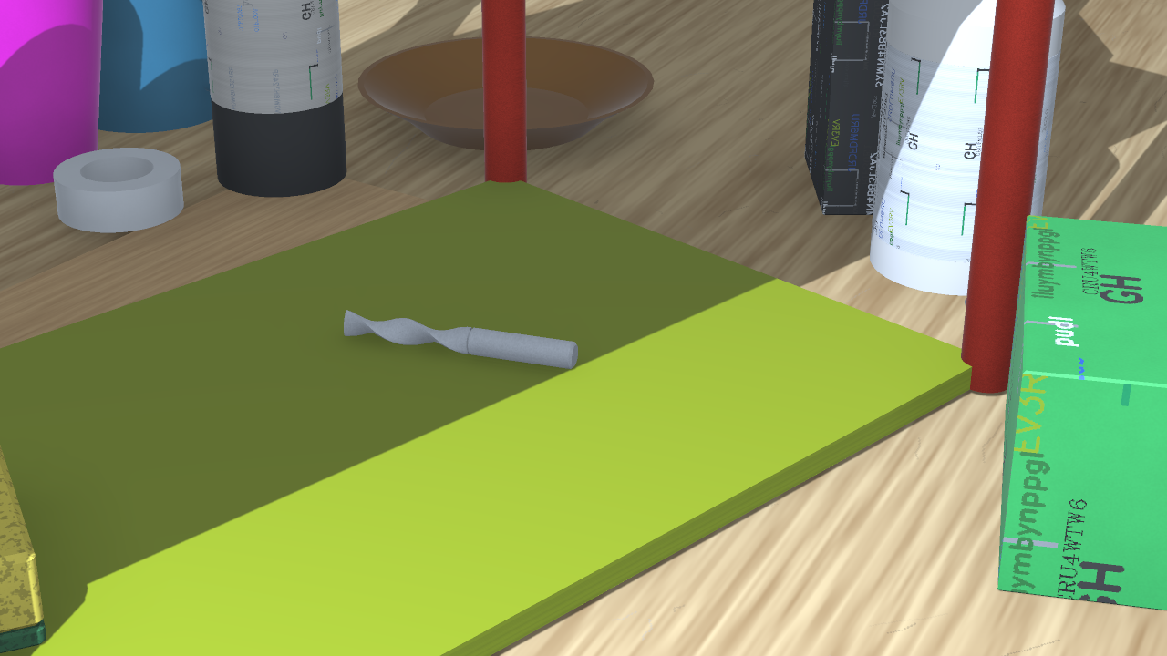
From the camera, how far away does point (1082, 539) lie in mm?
580

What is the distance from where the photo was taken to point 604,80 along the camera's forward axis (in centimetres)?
99.9

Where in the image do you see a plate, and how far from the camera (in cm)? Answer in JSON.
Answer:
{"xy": [551, 88], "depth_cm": 101.1}

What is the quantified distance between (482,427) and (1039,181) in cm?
26.8

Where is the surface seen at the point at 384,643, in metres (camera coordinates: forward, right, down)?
(0.547, -0.056, 0.089)

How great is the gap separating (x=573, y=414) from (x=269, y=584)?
14.0 centimetres

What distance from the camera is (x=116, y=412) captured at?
0.67m

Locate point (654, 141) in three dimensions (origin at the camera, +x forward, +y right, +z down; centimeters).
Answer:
(95.3, 3.5, -9.2)

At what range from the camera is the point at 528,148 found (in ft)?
3.08

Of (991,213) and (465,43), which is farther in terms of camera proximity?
(465,43)

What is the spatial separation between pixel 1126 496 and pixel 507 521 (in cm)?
18.8

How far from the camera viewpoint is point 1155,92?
1025mm

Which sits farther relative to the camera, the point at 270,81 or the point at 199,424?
the point at 270,81

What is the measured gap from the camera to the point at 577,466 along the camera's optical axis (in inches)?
25.15

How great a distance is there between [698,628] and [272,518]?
5.48 inches

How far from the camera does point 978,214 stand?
0.68m

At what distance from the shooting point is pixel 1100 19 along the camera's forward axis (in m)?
1.15

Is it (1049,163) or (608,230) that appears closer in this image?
(608,230)
